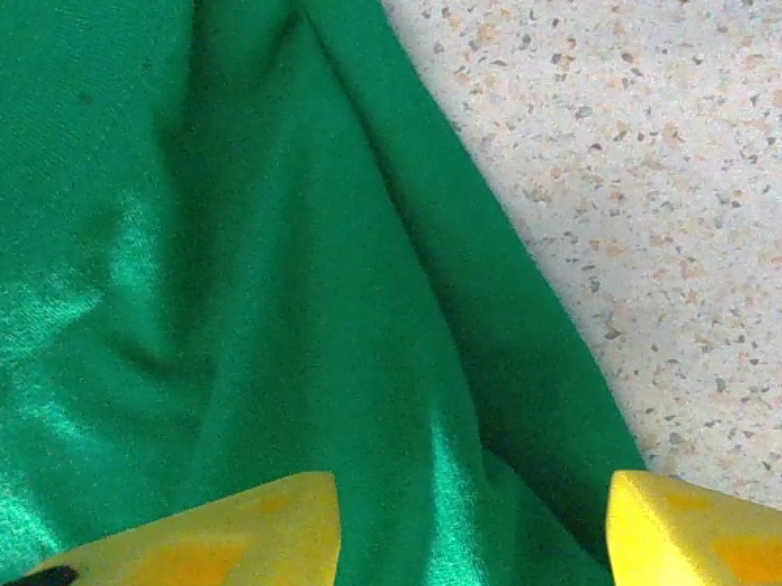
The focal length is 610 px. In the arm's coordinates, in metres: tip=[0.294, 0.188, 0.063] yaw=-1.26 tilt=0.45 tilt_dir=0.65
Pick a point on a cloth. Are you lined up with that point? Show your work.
Cloth: at (196, 208)
Going straight down, the gripper lands at: (504, 420)
Error right in the image ≈ -0.073 m
Error up in the image ≈ 0.050 m
Image right, in the arm's axes = (cos(yaw), sin(yaw)) = (cos(-1.26), sin(-1.26)) = (0.306, -0.952)
Image up, in the arm's axes = (-sin(yaw), cos(yaw)) = (0.952, 0.306)
Move = error right × image right + error up × image up = -0.073 × (0.306, -0.952) + 0.050 × (0.952, 0.306) = (0.025, 0.085) m
Goal = tip + move = (0.294, 0.188) + (0.025, 0.085) = (0.319, 0.273) m
Length of the move = √(0.025² + 0.085²) = 0.089 m
Lined up (within 0.02 m)? 0.089 ≥ 0.02, so no
